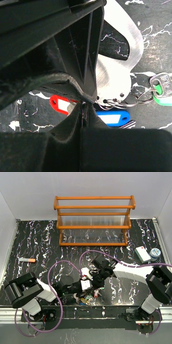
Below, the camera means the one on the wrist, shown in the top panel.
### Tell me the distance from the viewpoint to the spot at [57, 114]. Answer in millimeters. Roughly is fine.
189 millimetres

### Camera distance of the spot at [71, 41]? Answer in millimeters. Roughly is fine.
92 millimetres

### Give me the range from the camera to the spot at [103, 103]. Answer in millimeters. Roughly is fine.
157 millimetres

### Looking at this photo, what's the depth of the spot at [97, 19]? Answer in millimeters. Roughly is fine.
107 millimetres

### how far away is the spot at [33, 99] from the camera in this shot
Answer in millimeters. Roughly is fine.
192 millimetres

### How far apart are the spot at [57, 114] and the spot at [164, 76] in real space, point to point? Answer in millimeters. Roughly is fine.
127 millimetres

